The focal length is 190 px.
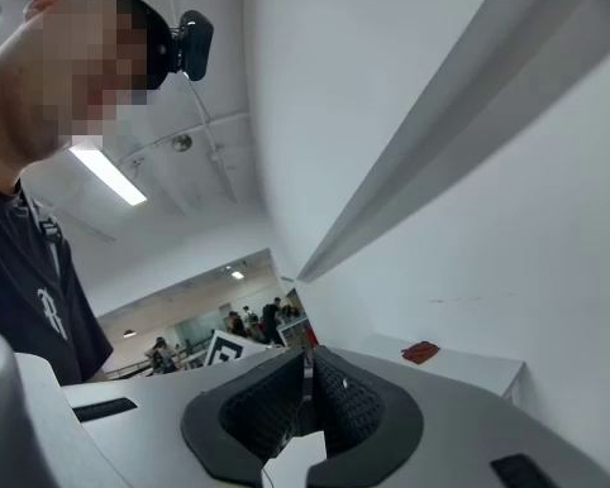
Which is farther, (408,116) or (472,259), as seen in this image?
(472,259)

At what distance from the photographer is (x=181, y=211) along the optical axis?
9.523 feet

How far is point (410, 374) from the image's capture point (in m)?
0.066

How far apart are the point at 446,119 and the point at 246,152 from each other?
89.83 inches

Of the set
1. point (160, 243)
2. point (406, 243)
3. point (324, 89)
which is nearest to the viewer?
point (324, 89)

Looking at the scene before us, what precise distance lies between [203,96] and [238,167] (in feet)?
3.679

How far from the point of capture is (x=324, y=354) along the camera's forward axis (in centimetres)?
8.9

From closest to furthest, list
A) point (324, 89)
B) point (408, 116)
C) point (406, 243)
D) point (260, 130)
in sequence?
point (408, 116), point (324, 89), point (406, 243), point (260, 130)

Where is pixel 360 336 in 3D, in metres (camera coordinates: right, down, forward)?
(0.466, 0.776, 1.469)

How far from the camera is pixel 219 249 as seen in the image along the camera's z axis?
2830 mm

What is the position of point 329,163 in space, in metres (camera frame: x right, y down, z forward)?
(0.094, -0.305, 0.697)

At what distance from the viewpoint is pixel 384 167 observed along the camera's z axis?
524 mm

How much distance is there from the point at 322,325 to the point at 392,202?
2398 mm

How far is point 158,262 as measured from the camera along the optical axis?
8.520ft

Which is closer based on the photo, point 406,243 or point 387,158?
point 387,158

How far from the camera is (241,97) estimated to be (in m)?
1.490

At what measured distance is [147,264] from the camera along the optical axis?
2546 mm

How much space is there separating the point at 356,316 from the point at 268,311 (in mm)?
3516

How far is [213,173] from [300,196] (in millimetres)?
1873

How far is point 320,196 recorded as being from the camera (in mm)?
883

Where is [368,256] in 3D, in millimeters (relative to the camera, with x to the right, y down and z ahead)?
(329, 60, 957)

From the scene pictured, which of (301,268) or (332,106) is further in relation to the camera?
(301,268)

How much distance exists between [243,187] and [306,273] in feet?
5.490
